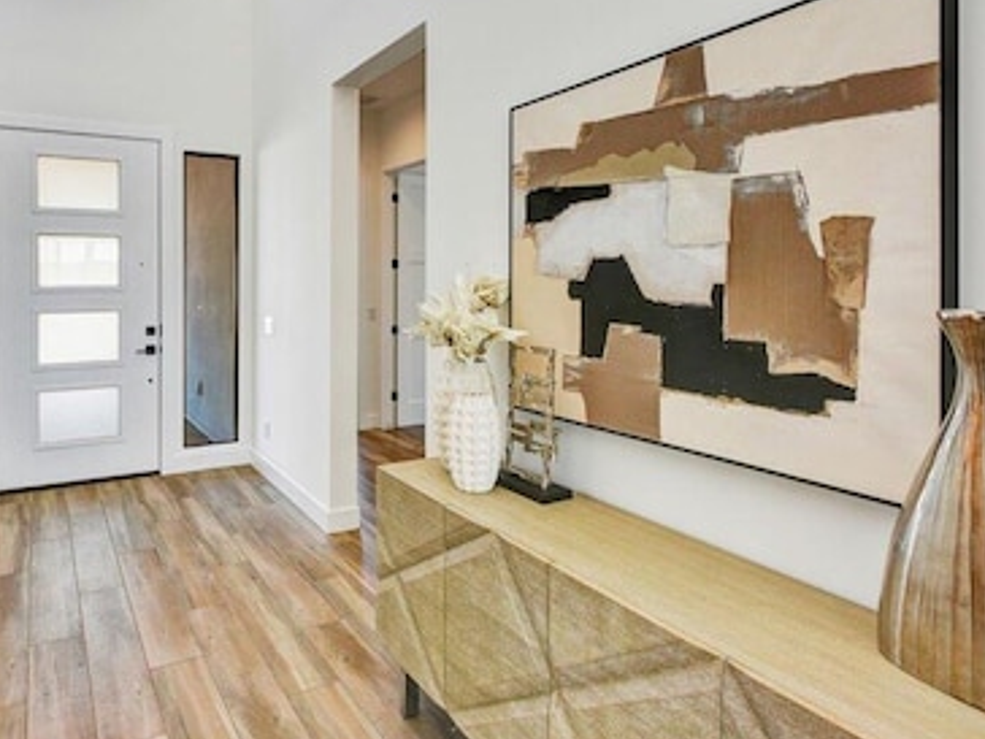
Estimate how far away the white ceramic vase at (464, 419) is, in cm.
193.8
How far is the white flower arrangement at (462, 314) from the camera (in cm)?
205.3
